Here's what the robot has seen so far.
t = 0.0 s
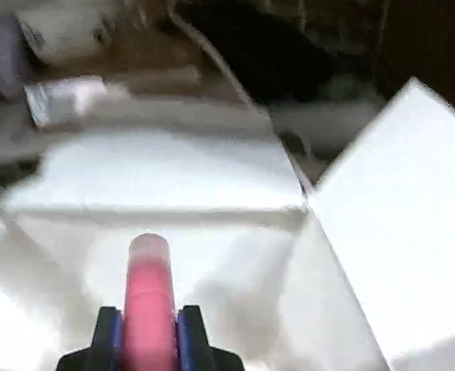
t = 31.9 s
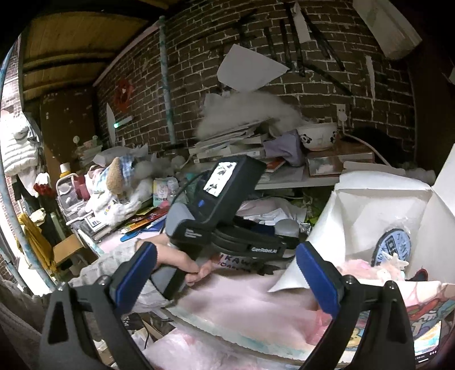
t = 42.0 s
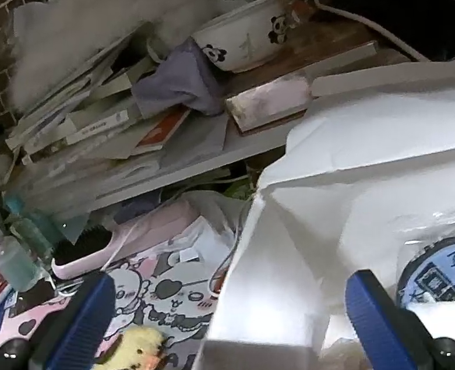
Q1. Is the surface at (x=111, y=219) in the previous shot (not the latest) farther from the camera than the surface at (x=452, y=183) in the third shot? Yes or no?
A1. yes

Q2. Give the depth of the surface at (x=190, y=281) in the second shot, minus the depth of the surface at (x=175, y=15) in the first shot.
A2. -10.6 inches

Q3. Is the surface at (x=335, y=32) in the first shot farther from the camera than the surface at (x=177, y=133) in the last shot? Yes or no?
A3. yes

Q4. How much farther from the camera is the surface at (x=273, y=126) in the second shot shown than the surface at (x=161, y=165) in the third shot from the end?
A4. 12.0 inches

